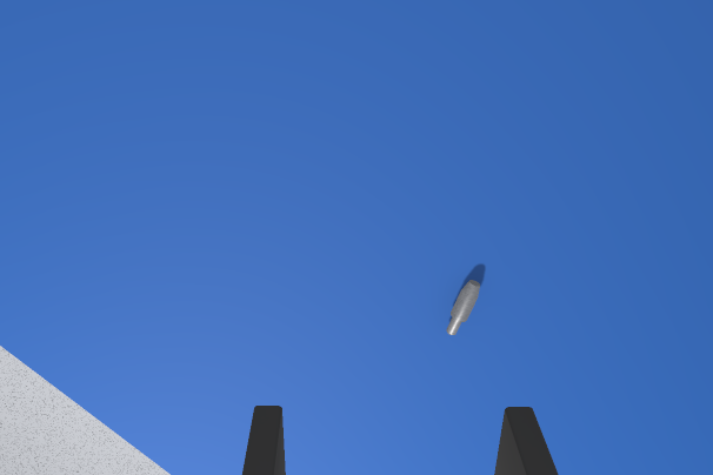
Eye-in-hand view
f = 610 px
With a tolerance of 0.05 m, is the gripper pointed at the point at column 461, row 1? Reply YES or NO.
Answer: NO
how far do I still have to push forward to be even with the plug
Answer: 0.174 m
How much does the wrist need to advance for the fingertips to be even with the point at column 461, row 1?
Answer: 0.187 m
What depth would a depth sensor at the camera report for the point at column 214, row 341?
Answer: 0.338 m
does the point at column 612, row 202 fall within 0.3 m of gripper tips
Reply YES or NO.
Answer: YES
